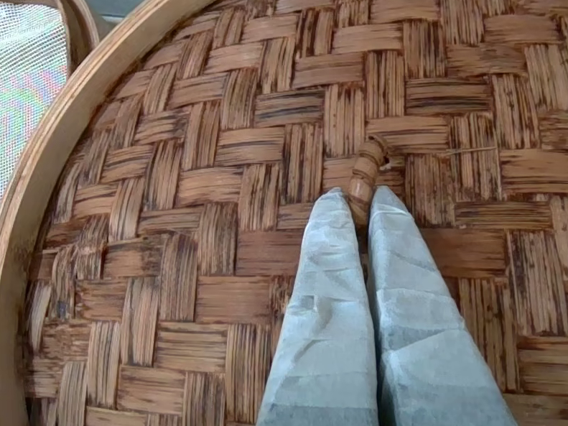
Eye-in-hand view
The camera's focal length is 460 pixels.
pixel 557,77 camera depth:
15 centimeters.
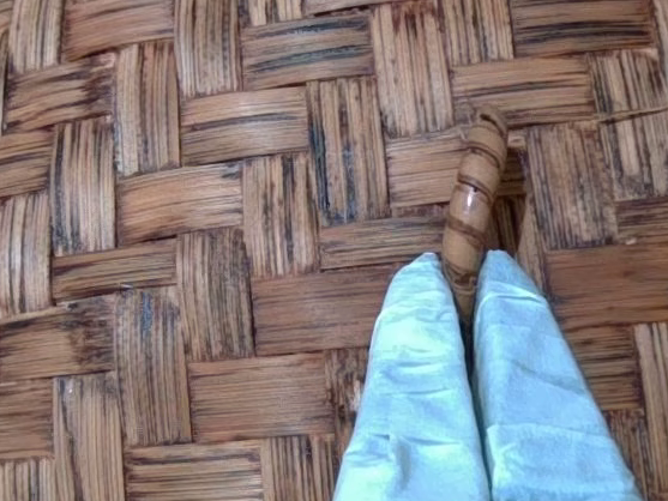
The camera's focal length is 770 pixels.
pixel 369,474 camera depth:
9 centimeters.
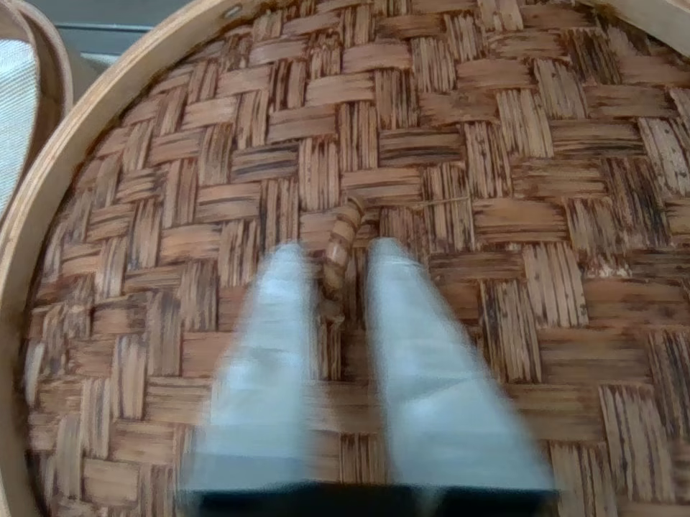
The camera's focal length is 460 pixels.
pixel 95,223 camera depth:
18 centimeters.
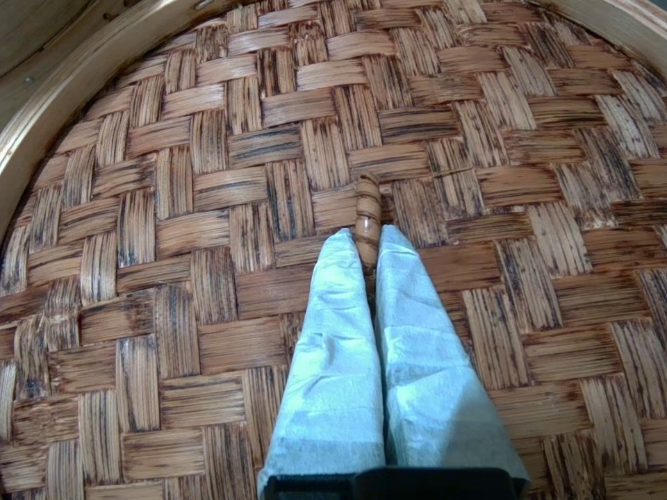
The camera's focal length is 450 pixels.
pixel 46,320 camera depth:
14 centimeters.
